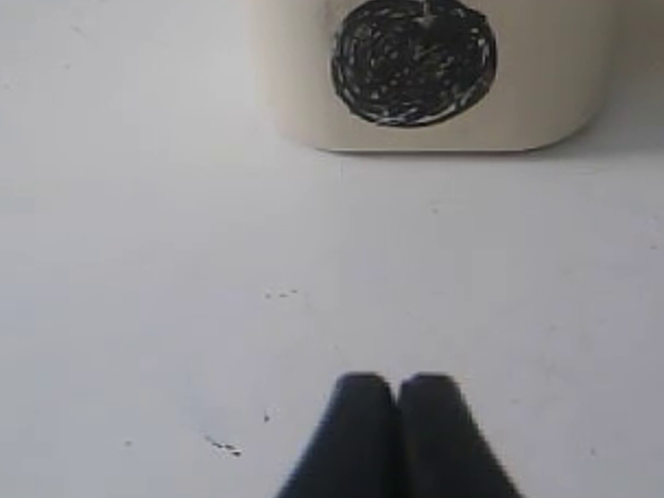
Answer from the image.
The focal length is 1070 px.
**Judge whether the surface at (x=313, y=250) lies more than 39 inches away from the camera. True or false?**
False

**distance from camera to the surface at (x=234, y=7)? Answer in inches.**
Looks like 23.3 inches.

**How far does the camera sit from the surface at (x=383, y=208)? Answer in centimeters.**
The camera is 43.9 centimeters from the surface at (x=383, y=208).

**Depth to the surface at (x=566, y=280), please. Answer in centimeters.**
The depth is 39.6 centimeters.

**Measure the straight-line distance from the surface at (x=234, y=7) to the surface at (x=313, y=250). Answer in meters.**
That's roughly 0.222 meters.

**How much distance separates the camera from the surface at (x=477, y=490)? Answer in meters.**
Close to 0.091 meters.

